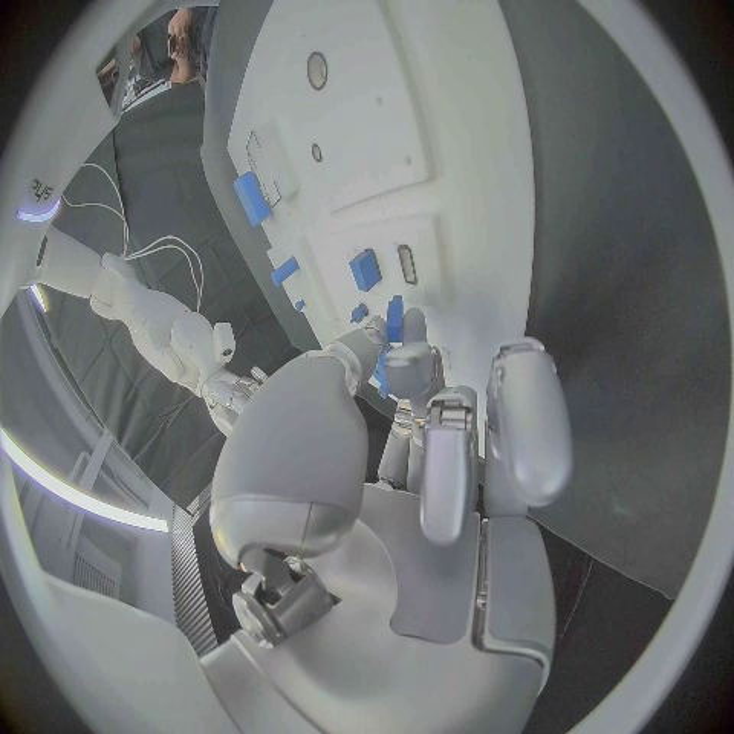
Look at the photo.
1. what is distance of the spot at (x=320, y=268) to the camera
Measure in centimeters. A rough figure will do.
Maybe 24 cm.
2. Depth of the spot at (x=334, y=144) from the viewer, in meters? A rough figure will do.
It's roughly 0.11 m from the lens.
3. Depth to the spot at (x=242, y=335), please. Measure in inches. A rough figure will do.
It's roughly 39 in from the lens.
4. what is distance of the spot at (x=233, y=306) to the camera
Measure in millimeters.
The camera is 922 mm from the spot at (x=233, y=306).
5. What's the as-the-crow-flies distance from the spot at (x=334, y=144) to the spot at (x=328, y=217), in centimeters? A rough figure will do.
That's roughly 7 cm.
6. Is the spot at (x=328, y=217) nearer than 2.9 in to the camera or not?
no
